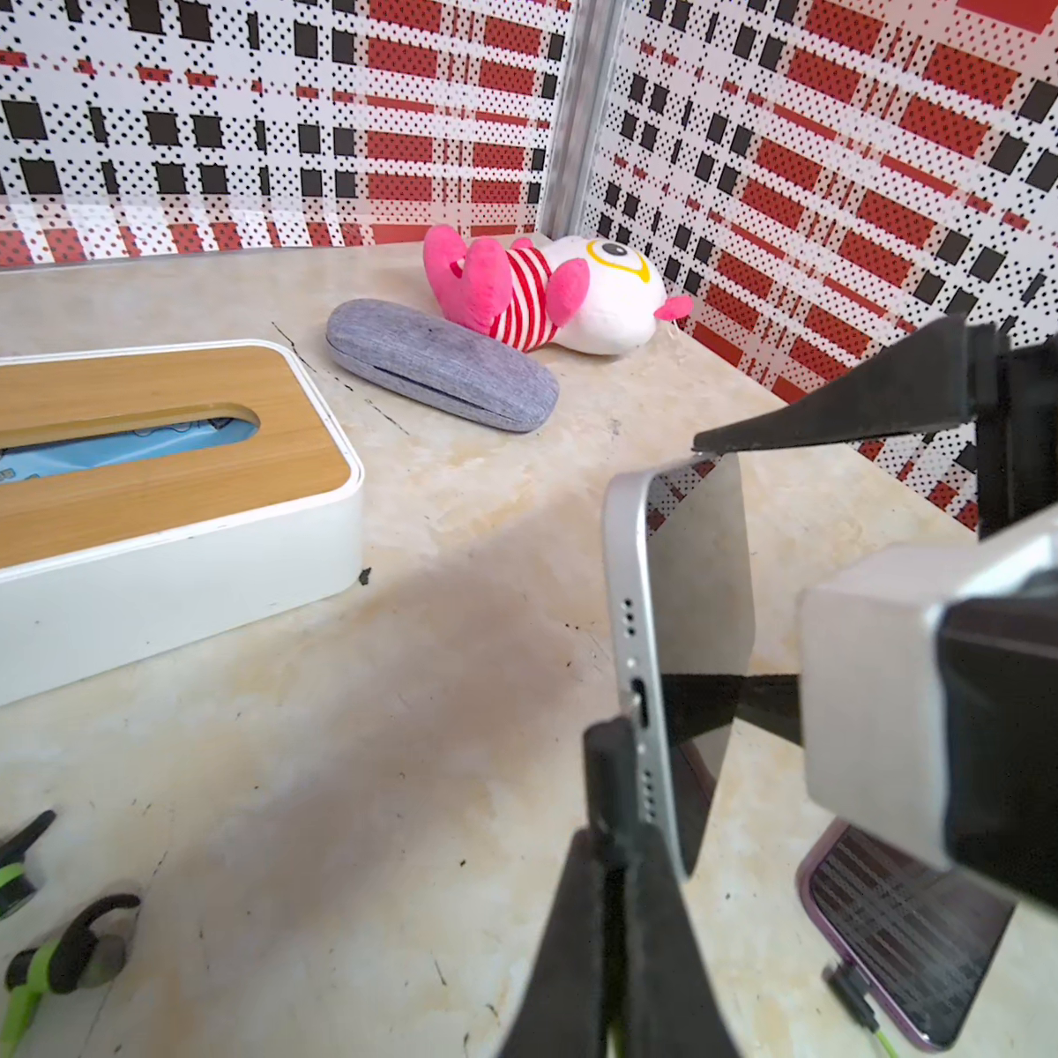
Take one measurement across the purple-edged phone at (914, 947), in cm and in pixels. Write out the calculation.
True size: about 8.2 cm
Edges: (799, 891), (982, 980)
Apparent size = sqrt((982 - 799)^2 + (980 - 891)^2) = 203 px
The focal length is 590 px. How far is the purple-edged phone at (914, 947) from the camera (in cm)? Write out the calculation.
Distance from the camera = focal length * true size / apparent size = 590 * 8.2 / 203 = 23.8 cm
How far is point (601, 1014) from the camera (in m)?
0.063
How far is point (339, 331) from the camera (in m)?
0.389
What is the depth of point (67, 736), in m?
0.216
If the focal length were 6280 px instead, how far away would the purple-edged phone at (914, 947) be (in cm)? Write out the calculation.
Distance from the camera = focal length * true size / apparent size = 6280 * 8.2 / 203 = 253.7 cm
